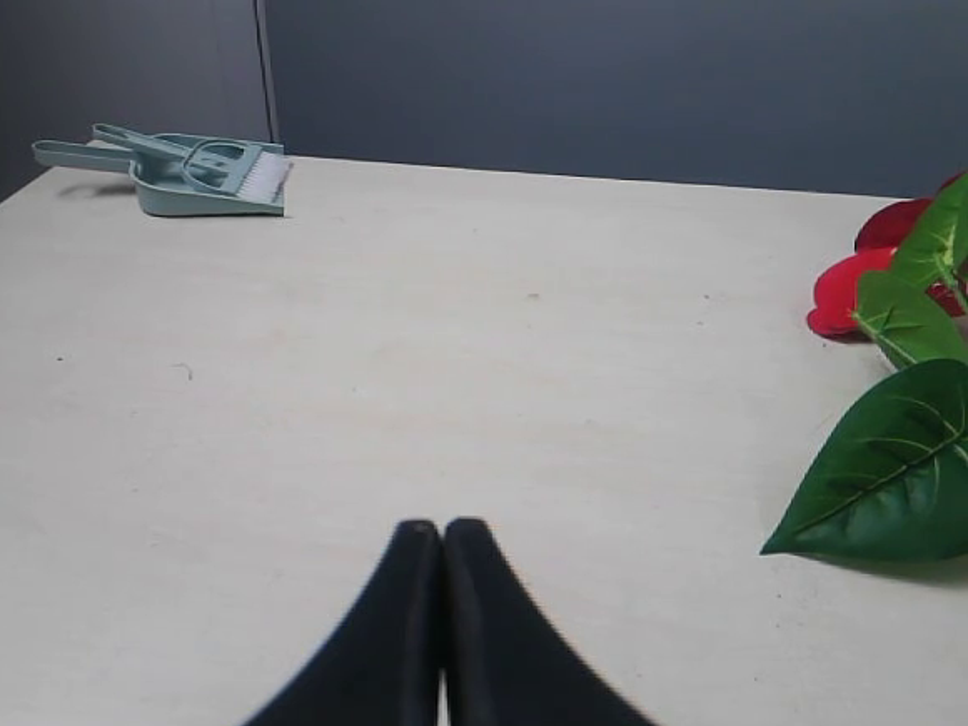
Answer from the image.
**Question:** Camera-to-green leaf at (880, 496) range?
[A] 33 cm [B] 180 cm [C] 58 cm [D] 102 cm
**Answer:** [A]

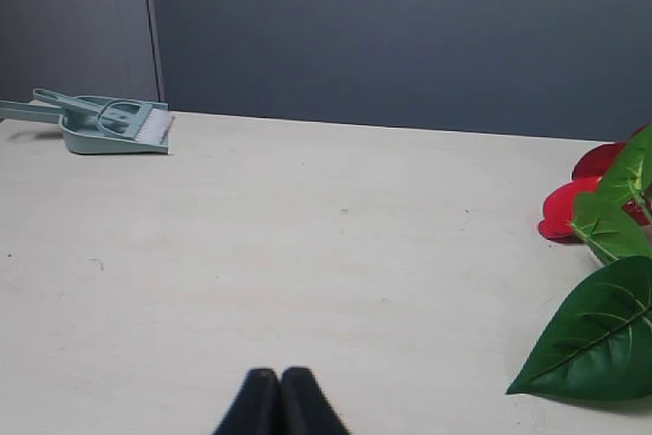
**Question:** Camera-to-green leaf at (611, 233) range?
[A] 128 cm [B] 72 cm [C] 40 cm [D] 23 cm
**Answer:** [C]

